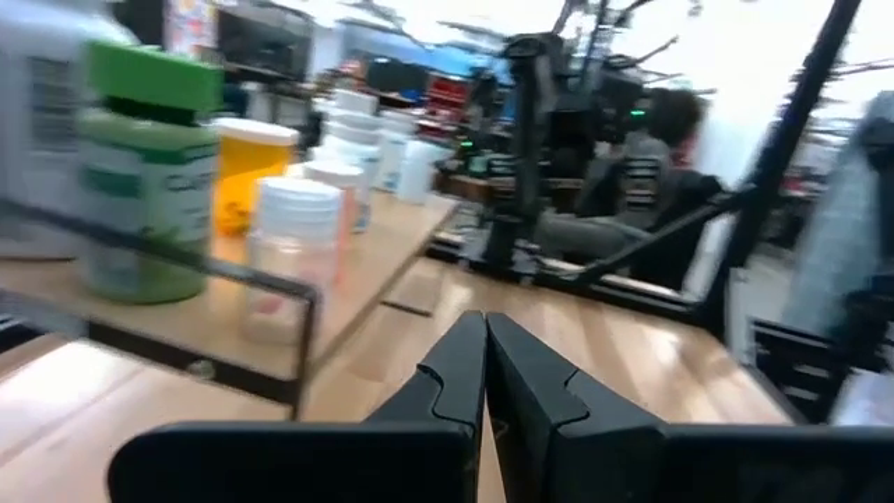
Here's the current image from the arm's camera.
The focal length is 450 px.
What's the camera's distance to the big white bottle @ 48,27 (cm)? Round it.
17 centimeters

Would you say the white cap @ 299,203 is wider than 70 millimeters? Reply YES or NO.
NO

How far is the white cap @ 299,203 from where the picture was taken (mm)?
175 millimeters

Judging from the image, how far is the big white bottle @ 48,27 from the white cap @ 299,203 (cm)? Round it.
12 centimeters

